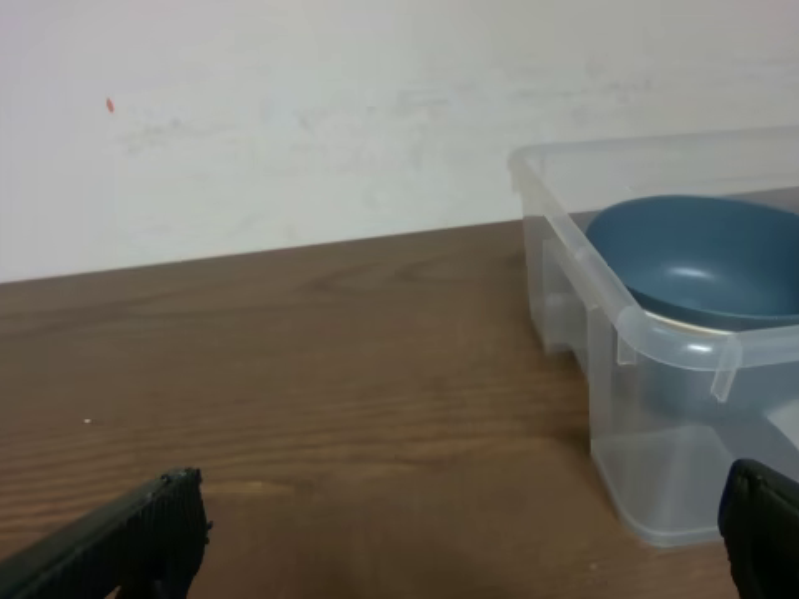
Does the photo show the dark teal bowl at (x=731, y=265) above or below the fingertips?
Above
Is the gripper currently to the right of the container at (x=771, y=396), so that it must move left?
No
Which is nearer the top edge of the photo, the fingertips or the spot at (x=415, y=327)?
The spot at (x=415, y=327)
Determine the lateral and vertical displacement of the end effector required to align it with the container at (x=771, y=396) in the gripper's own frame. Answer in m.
Right 0.125 meters and down 0.053 meters
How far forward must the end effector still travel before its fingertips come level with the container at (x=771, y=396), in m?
Roughly 0.100 meters
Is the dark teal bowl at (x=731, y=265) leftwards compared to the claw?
No
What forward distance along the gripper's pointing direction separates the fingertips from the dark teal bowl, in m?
Roughly 0.299 meters
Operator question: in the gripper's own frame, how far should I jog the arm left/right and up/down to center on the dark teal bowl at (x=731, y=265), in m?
Right 0.208 meters and down 0.080 meters
